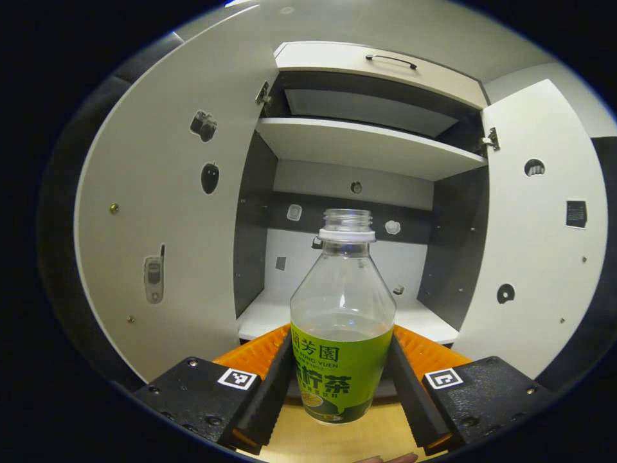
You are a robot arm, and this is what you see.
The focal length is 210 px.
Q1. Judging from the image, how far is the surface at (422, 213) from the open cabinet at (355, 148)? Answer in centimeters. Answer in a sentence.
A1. The distance separating the surface at (422, 213) and the open cabinet at (355, 148) is roughly 31.7 cm.

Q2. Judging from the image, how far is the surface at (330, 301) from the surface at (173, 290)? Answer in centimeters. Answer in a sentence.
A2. The distance separating the surface at (330, 301) and the surface at (173, 290) is roughly 16.7 cm.

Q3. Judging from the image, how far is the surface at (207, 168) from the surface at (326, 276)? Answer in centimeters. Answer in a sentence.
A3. The distance separating the surface at (207, 168) and the surface at (326, 276) is roughly 20.1 cm.

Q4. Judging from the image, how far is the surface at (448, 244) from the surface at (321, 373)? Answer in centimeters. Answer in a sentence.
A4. The distance separating the surface at (448, 244) and the surface at (321, 373) is roughly 49.7 cm.

